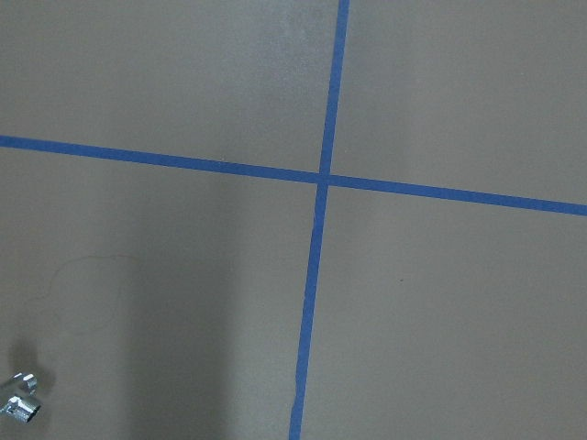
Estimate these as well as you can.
Give the 3D distance separating point (31, 403) and point (98, 81). In inches, please. -> My estimate is 11.0 inches.
Please compute the straight-line distance between point (164, 49) and point (460, 213). In inches, please. -> They're about 12.3 inches apart.
How far from the camera would you say point (164, 49) is in inches? -> 15.4 inches from the camera.
How far back from the lens is point (460, 213) in inches? -> 15.5 inches.
How far is point (492, 363) from me, looking through this camera in inches? -> Roughly 15.2 inches from the viewpoint.
